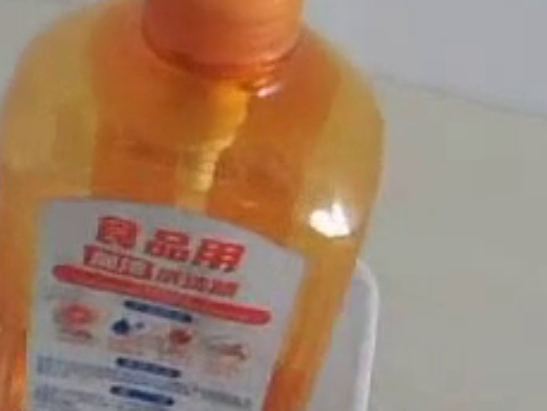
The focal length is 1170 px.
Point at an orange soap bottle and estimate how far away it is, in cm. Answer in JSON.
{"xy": [187, 142], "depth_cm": 27.2}
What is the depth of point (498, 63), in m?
0.63
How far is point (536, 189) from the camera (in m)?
0.62
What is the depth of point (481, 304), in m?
0.55
